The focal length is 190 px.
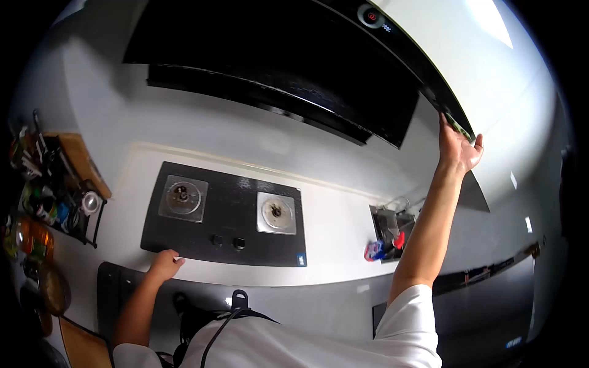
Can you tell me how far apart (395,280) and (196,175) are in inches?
34.48

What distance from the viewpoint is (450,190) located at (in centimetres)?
25.7

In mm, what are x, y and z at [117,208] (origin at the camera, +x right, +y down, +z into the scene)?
(-784, 72, 607)

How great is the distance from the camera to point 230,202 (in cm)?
84.0

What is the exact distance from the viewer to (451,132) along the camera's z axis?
10.46 inches

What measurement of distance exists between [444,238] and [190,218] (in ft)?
2.782

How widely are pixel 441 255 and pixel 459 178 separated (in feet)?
0.513

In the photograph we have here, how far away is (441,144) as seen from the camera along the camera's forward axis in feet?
0.904

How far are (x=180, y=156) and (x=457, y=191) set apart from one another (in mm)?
1022

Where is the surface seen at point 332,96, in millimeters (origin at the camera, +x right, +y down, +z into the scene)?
(118, -252, 435)

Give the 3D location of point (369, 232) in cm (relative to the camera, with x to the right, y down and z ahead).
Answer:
(56.2, 27.1, 116.5)

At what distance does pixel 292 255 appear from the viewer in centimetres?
86.0

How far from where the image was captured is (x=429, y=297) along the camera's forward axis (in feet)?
0.772

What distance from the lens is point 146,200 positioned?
66.9cm

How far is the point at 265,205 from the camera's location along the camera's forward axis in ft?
3.017

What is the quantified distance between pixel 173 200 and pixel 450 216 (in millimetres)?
940

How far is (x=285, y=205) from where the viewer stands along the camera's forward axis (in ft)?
3.185

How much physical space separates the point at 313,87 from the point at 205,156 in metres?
0.644
